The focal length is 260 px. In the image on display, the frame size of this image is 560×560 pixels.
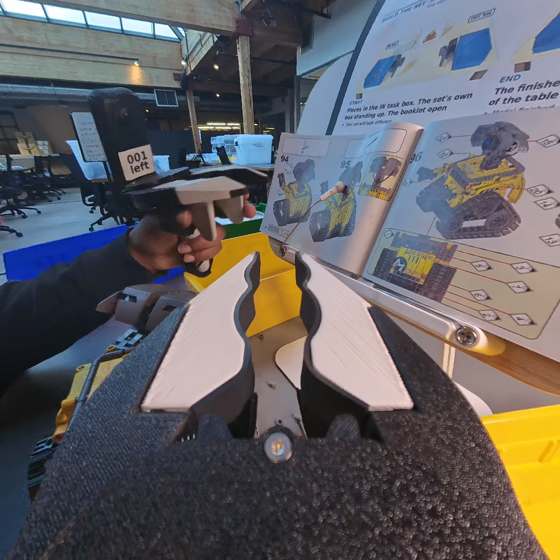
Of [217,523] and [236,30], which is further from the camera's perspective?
[236,30]

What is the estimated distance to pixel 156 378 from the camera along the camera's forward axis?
0.227ft

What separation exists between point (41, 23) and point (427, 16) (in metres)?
8.233

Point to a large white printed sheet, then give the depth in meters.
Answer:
[472,56], 0.185 meters

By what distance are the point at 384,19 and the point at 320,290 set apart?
309 millimetres

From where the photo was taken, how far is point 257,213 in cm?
85.7

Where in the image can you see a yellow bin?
(266, 272)

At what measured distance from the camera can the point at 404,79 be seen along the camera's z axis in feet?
0.736

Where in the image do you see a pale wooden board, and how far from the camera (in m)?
(539,368), 0.141 m

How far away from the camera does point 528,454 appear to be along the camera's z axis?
185 mm

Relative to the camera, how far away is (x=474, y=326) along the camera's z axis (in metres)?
0.152

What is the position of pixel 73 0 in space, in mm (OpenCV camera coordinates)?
(-2762, -3728, 3464)

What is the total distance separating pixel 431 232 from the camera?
18.0cm

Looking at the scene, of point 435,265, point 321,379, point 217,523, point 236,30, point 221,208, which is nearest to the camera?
point 217,523

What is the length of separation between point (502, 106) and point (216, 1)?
20.146 feet

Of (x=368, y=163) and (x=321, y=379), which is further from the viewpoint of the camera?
(x=368, y=163)

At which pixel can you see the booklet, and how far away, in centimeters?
(423,206), 18.7 centimeters

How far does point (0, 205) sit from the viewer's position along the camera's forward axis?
455.5 centimetres

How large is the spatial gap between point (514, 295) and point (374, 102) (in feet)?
0.685

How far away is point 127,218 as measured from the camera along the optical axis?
294.1 centimetres

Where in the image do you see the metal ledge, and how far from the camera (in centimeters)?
(406, 308), 18.0 centimeters

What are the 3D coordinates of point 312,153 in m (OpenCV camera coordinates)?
(0.037, -0.145, 0.297)
